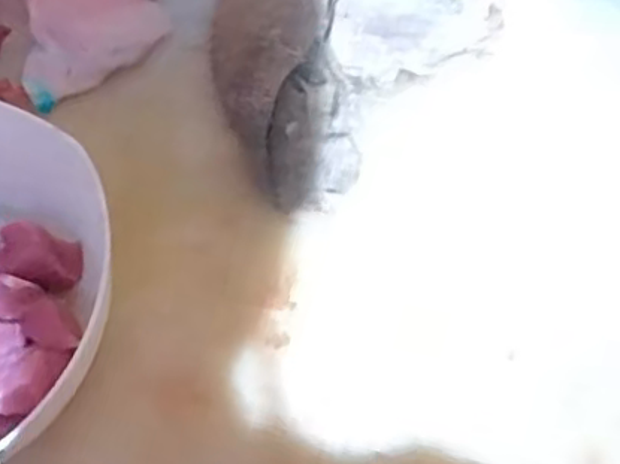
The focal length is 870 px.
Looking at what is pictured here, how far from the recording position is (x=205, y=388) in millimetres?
527

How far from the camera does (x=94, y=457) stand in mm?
504

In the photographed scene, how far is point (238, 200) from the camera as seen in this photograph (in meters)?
0.574

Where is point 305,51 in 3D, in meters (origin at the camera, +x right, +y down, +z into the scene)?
(-0.005, -0.114, 0.564)

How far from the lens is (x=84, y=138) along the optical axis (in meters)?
0.577

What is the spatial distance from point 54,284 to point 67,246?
0.025 metres

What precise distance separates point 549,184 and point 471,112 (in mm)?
70

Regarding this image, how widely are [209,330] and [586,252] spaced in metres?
0.249

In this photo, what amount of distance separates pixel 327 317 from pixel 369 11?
0.665ft

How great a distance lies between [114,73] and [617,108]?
0.350 meters

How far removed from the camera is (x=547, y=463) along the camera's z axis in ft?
1.737

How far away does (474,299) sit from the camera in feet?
1.840

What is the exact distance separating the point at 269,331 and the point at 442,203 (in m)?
0.143

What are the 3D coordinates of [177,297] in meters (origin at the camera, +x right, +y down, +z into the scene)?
(-0.086, 0.042, 0.546)

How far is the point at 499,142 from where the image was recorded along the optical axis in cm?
61.2

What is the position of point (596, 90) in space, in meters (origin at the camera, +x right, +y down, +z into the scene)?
(0.196, -0.097, 0.647)

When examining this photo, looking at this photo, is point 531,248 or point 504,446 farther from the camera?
point 531,248

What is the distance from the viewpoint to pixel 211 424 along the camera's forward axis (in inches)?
20.37

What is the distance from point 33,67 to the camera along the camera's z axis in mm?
592
